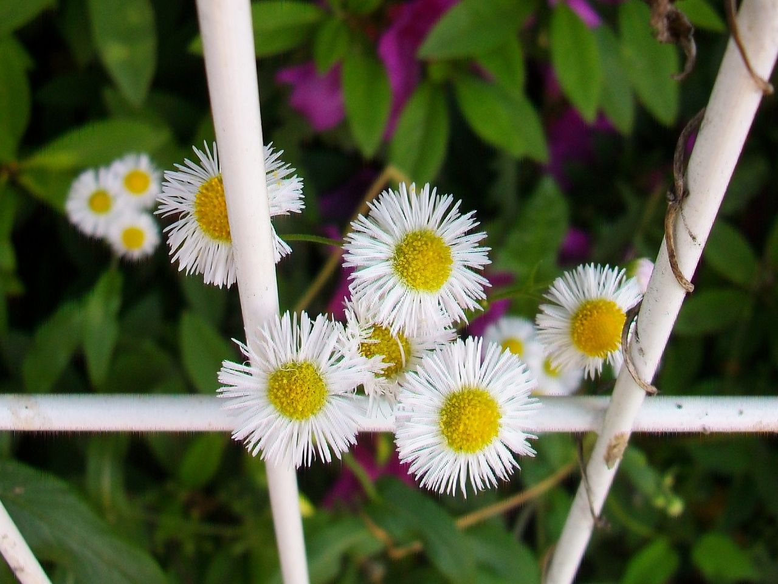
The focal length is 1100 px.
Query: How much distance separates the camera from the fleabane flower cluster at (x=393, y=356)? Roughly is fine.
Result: approximately 15 cm
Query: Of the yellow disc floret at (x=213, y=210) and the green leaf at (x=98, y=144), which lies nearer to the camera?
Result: the yellow disc floret
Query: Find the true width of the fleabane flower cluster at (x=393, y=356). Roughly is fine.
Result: approximately 4 cm
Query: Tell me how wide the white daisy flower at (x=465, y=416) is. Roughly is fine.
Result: approximately 2 cm
